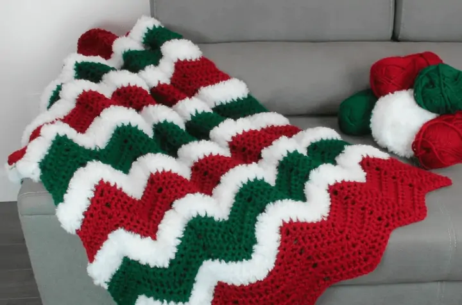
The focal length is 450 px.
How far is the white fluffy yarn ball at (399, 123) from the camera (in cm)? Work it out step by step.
Edge pixels: (413, 89), (379, 145)
Real span: about 16.7 cm
Span in pixels = sqrt((413 - 379)^2 + (145 - 89)^2) = 66 px
Distance = focal length * real span / span in pixels = 450 * 16.7 / 66 = 113.9 cm
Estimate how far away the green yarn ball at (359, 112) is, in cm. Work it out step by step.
Edge pixels: (359, 91), (359, 135)
Real span: about 12.4 cm
Span in pixels = 135 - 91 = 44 px
Distance = focal length * real span / span in pixels = 450 * 12.4 / 44 = 126.8 cm
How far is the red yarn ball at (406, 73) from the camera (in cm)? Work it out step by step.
Edge pixels: (369, 81), (442, 60)
Real span: about 20.1 cm
Span in pixels = sqrt((442 - 369)^2 + (81 - 60)^2) = 76 px
Distance = focal length * real span / span in pixels = 450 * 20.1 / 76 = 119.0 cm
